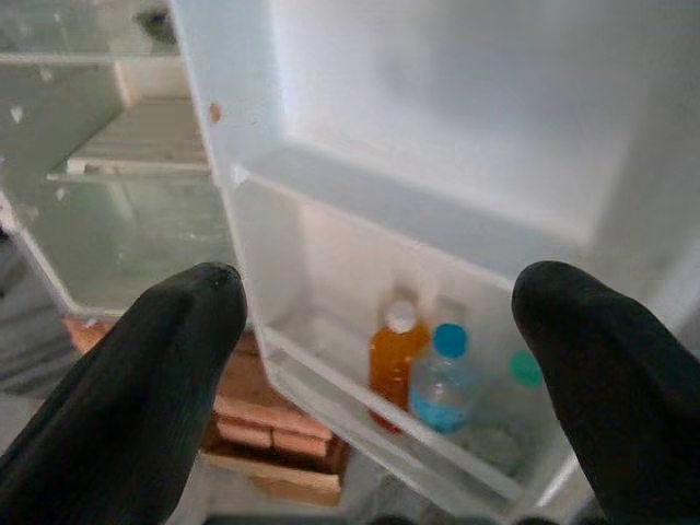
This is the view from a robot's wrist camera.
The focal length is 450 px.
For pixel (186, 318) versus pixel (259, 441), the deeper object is pixel (259, 441).
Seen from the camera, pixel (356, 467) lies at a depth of 0.878 m.
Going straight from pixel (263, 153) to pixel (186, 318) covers 0.350 m.
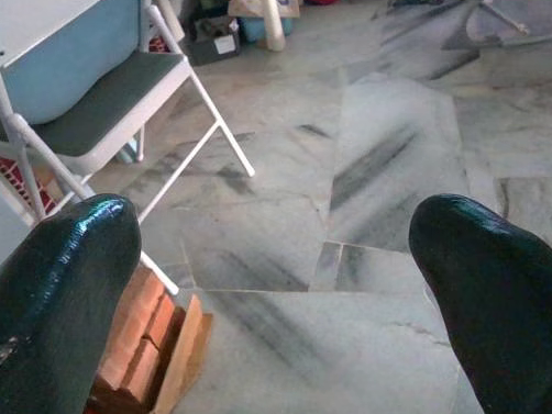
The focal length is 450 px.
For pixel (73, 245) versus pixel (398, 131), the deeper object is pixel (398, 131).
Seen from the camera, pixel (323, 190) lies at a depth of 1.141 m.
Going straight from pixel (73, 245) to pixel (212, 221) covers 1.089 m.
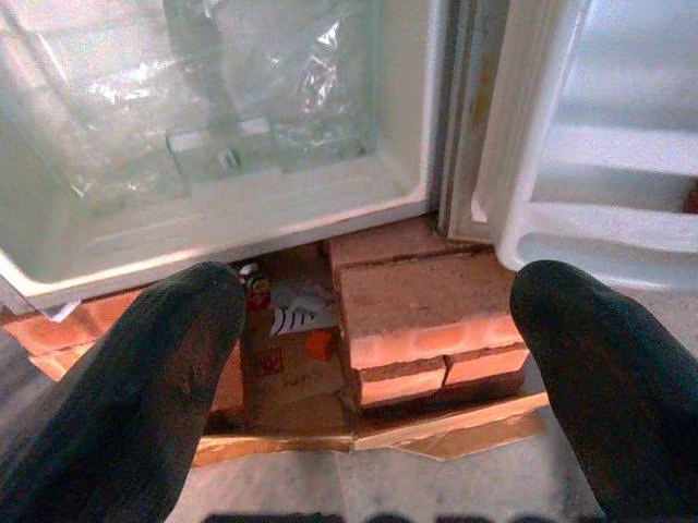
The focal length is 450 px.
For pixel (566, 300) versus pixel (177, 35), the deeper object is pixel (177, 35).
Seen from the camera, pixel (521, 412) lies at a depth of 0.524 m.
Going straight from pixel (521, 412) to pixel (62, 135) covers 0.579 m.
